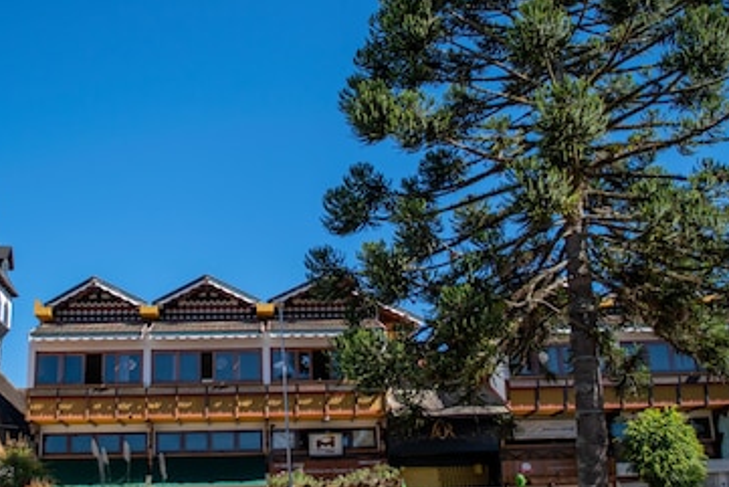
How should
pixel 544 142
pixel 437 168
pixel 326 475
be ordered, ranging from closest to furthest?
1. pixel 544 142
2. pixel 437 168
3. pixel 326 475

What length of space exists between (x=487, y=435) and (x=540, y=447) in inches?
94.1

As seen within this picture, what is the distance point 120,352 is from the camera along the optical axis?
1593 inches

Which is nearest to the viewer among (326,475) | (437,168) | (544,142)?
(544,142)

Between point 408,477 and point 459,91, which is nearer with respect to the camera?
point 459,91

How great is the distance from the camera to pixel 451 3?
2787cm

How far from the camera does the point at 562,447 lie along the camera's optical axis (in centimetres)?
3991

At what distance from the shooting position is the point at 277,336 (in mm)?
41015

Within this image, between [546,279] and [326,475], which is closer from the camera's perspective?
[546,279]

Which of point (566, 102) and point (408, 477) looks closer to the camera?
point (566, 102)

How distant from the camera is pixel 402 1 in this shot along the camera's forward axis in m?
26.5

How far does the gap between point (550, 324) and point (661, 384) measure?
13.9 meters

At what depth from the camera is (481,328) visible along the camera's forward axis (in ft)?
78.4

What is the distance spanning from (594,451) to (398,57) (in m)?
11.2

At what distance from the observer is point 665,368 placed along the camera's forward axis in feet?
137

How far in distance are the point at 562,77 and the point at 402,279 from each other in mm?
7115

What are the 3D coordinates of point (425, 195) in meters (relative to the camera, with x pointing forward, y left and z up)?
(28.20, -1.62, 1.30)

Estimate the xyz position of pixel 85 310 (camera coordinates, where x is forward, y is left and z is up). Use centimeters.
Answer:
(4134, 1124, -269)

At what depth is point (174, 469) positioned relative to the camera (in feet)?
129

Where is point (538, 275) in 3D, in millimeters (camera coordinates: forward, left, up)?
(26769, -4382, -820)

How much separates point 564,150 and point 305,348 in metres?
19.6

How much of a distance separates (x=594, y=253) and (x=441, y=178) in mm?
4586

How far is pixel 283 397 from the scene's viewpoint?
127ft
